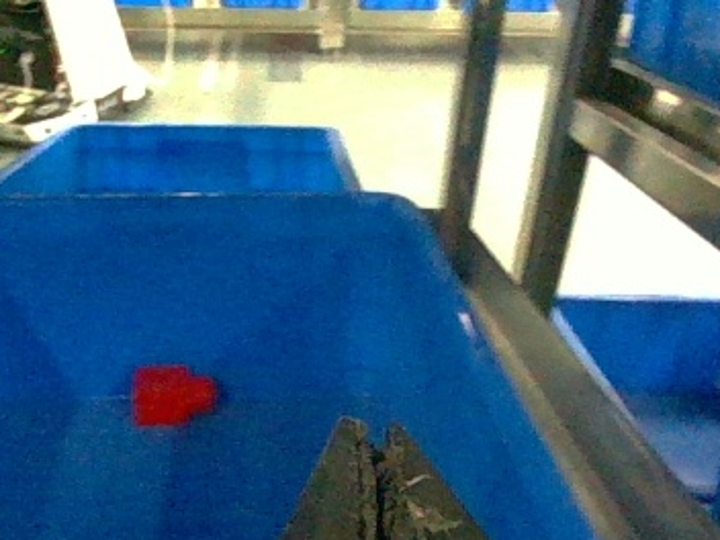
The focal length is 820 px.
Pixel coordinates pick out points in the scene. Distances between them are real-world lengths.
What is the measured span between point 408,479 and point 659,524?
513 mm

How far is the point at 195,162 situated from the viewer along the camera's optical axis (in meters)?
1.01

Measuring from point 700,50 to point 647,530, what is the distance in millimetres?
473

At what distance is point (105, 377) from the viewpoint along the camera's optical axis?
607mm

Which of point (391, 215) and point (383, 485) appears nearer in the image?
point (383, 485)

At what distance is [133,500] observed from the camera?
516mm

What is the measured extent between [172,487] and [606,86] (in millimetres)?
656

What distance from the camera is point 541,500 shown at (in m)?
0.30

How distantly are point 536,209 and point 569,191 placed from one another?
4.2 cm

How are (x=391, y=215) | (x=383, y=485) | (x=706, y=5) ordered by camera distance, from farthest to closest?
(x=706, y=5)
(x=391, y=215)
(x=383, y=485)

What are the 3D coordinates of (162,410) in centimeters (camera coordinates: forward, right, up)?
(58.3, -14.4, -10.2)

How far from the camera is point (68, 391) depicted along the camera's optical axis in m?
0.61

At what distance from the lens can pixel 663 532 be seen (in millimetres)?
538

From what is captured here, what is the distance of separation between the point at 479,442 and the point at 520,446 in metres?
0.04

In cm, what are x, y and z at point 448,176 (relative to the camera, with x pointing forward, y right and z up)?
(100.4, 10.3, 11.1)

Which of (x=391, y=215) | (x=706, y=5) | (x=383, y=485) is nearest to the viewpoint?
(x=383, y=485)

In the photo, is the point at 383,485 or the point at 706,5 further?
the point at 706,5

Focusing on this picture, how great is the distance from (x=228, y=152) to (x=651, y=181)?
493 mm

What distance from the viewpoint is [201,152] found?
100.8 cm

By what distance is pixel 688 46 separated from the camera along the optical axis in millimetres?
830

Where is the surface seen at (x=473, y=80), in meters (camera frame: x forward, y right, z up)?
(0.964, 0.127, 0.218)

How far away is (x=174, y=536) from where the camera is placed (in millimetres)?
491

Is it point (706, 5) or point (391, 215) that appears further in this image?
point (706, 5)
